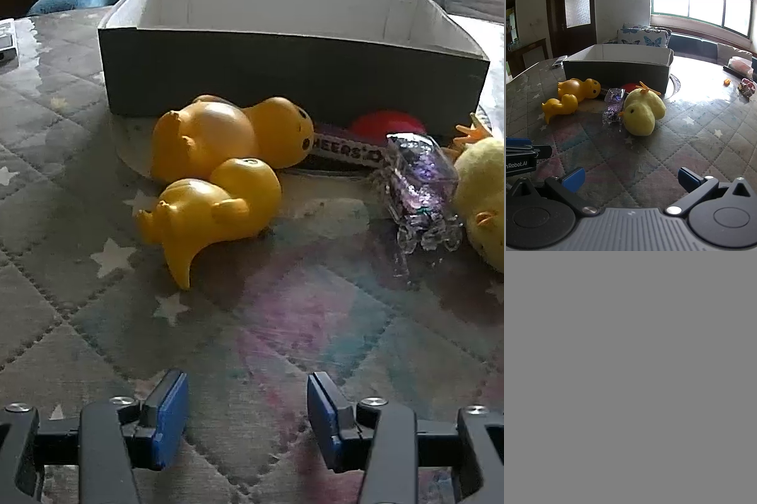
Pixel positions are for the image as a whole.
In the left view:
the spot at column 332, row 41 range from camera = 11 inches.
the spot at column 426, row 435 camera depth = 4 inches.
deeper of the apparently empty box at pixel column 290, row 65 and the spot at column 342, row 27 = The spot at column 342, row 27.
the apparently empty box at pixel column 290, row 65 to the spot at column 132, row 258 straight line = 7 inches.
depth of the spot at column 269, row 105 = 10 inches.
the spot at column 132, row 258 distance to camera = 9 inches.
